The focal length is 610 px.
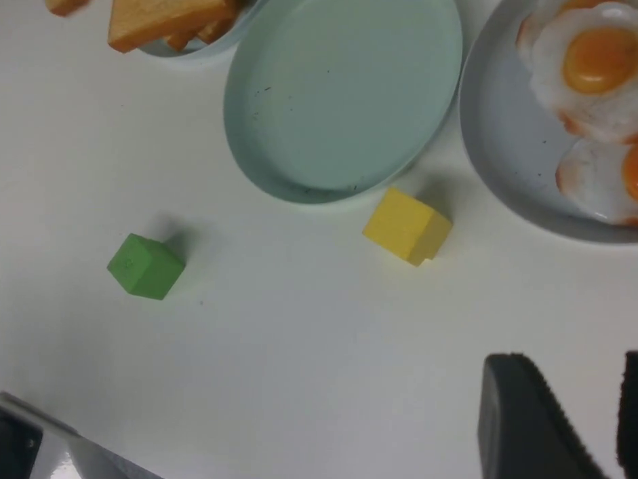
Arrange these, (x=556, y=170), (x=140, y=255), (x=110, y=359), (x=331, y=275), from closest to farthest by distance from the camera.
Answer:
(x=556, y=170) < (x=331, y=275) < (x=140, y=255) < (x=110, y=359)

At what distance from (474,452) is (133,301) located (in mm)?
293

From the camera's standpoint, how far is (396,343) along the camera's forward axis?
0.383 meters

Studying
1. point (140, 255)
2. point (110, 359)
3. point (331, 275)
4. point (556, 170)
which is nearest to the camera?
point (556, 170)

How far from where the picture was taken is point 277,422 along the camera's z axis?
41.2 centimetres

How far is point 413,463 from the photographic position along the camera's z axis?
36.2 cm

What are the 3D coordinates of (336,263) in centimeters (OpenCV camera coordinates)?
(1.2, 1.6, 41.6)

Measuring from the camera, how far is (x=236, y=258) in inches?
18.05

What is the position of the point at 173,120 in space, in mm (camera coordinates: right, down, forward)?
(-122, -100, 522)

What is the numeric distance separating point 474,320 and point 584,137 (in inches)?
4.78

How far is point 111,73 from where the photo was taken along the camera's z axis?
573mm

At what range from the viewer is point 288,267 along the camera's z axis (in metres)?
0.434

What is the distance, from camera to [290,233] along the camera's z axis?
44.0 cm

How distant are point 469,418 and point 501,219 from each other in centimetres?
11.8

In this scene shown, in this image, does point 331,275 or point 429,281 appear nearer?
point 429,281

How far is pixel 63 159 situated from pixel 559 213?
17.60 inches

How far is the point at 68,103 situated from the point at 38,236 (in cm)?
13.0

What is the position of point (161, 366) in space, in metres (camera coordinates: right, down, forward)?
(-0.121, 0.097, 0.472)

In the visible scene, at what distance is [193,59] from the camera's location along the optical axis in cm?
51.6

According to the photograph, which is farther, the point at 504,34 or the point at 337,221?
the point at 337,221

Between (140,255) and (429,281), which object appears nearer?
(429,281)

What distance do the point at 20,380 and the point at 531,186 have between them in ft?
1.500

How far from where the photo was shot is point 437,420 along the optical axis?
36.0cm
